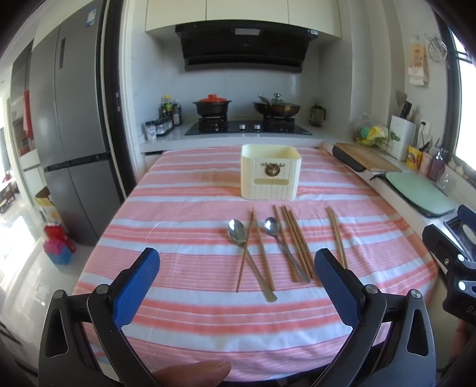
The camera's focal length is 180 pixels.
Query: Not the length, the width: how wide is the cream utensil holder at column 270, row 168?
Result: 6.2 in
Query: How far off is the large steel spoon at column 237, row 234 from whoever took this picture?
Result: 15.0 in
